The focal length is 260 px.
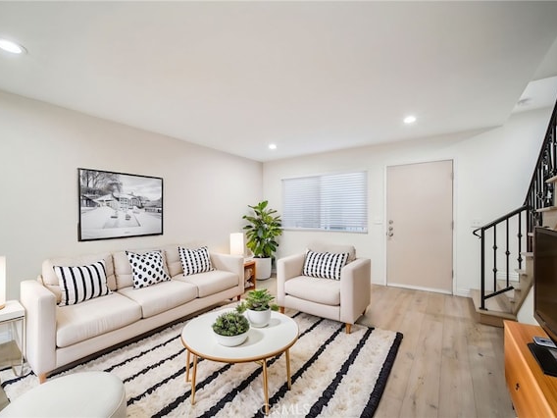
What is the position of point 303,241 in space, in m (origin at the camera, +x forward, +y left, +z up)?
(5.25, -0.49, -0.66)

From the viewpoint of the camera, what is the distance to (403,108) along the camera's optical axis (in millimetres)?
2886

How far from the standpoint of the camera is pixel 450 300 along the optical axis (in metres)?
3.65

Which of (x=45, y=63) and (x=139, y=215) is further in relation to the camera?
(x=139, y=215)

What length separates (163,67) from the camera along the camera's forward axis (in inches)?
78.5

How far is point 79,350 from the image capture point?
1.99 metres

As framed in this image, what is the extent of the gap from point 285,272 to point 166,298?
1.35 metres

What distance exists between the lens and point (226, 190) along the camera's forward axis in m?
4.76

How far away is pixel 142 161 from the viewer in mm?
3415

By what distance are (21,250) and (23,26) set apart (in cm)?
199

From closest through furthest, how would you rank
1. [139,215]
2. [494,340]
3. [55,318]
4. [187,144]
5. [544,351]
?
[544,351] → [55,318] → [494,340] → [139,215] → [187,144]

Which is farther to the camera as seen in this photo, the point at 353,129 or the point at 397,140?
the point at 397,140

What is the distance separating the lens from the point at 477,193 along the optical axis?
12.2 ft

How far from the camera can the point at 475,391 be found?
185 cm

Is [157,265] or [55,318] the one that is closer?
[55,318]

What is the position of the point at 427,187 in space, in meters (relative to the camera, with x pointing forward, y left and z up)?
(4.05, -2.27, 0.32)

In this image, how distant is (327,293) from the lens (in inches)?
109

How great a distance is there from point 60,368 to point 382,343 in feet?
9.08

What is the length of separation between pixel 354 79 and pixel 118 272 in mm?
3112

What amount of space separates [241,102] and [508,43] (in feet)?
6.94

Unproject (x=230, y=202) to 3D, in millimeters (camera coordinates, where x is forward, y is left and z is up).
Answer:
(4864, 915, 121)

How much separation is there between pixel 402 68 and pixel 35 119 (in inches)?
136

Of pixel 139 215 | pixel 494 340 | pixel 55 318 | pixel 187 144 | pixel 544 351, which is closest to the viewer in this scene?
pixel 544 351
